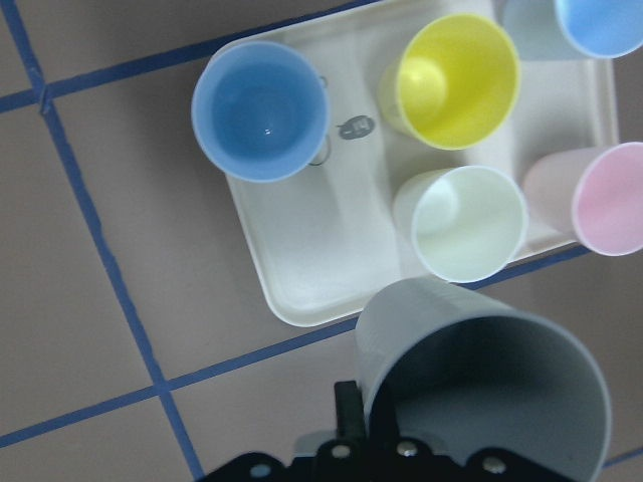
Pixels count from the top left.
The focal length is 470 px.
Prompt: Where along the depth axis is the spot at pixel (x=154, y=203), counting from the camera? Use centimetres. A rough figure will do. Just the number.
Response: 35

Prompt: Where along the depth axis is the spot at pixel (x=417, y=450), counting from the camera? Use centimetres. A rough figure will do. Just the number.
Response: 12

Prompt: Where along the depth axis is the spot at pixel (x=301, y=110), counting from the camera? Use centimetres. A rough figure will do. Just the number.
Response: 32

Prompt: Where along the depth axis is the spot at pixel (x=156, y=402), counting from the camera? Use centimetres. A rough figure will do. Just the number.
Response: 39

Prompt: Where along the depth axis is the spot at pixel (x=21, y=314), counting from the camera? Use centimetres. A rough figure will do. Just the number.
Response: 35

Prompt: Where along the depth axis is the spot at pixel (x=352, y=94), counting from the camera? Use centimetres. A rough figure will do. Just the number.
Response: 35

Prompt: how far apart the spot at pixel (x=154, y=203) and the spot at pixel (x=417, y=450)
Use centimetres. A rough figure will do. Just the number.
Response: 29

